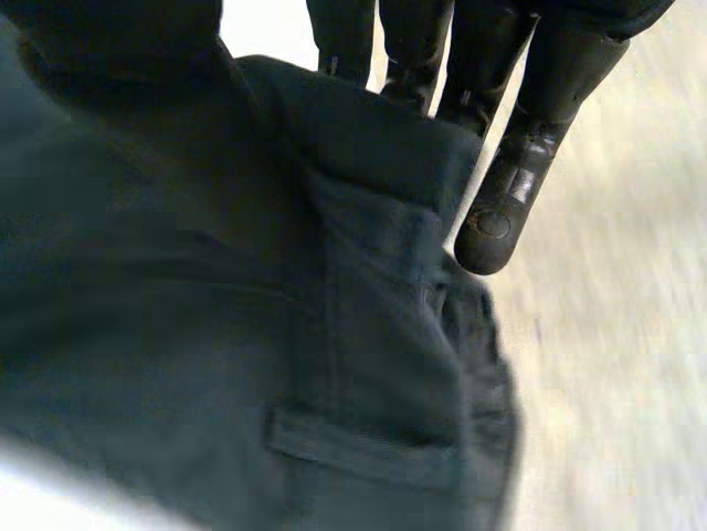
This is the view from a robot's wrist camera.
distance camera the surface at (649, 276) The surface at (649, 276) sits about 50.1 centimetres away.
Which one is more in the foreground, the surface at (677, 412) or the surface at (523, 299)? The surface at (677, 412) is closer.
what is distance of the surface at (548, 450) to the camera Around 50.5 centimetres.
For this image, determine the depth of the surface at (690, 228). About 49.4 centimetres.
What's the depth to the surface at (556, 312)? It's about 53.9 centimetres away.
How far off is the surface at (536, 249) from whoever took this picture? About 57.0 centimetres from the camera.
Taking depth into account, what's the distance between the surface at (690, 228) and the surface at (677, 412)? Roughly 20.6 centimetres.
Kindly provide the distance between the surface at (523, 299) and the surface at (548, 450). Estimated: 18.2 centimetres.
